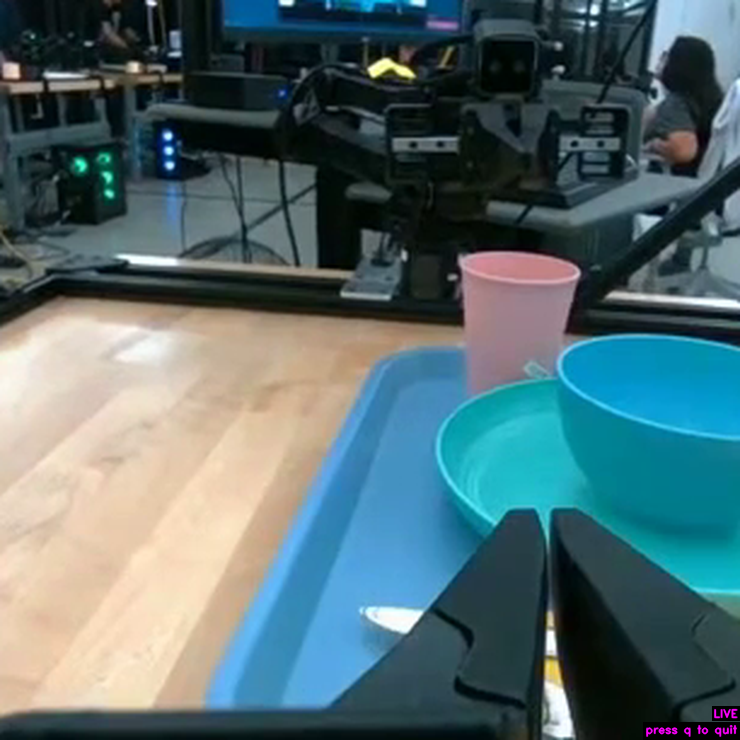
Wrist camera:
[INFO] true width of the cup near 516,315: 0.070 m
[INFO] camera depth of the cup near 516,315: 0.519 m
